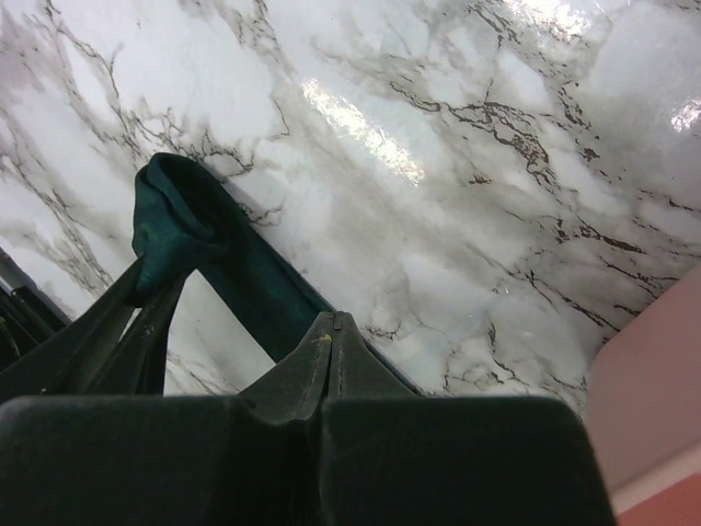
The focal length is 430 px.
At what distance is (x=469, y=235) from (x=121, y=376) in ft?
0.449

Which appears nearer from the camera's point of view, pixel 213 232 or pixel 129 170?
pixel 213 232

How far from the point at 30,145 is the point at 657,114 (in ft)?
1.100

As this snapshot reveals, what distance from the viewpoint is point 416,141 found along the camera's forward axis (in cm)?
16.2

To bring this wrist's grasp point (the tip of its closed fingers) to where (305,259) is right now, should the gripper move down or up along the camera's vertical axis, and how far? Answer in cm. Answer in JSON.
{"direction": "up", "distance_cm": 2.3}

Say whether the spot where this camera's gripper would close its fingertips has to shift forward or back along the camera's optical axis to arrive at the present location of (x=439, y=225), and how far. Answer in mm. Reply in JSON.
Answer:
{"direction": "forward", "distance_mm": 21}

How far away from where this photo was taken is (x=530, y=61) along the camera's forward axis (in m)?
0.136

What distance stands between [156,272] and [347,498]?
0.556 feet

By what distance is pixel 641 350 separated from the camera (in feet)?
0.417

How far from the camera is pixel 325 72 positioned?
168 mm

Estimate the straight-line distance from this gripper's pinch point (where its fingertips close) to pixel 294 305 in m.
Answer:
0.066

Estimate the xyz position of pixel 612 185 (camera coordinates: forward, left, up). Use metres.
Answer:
(0.138, -0.084, 0.026)

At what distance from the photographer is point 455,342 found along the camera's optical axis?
18.7cm

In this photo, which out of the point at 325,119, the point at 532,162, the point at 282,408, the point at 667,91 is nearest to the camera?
the point at 282,408

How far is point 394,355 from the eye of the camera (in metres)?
0.204

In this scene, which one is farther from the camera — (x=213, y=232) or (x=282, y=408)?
(x=213, y=232)

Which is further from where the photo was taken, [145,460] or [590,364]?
[590,364]

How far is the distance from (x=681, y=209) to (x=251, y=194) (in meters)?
0.169

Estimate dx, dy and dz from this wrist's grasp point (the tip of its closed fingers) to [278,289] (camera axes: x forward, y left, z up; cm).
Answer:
(6.2, 3.1, 0.8)

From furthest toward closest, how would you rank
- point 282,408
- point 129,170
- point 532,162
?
point 129,170 → point 532,162 → point 282,408

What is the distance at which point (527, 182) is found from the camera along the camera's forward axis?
0.150 metres

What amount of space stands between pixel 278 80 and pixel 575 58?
0.363ft

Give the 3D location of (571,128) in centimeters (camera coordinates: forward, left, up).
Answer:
(13.8, -7.0, 4.4)

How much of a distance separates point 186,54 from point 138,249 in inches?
3.58

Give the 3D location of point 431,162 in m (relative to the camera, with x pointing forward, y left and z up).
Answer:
(0.162, -0.029, 0.039)

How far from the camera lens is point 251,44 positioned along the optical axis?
0.582 ft

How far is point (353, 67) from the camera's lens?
16.2cm
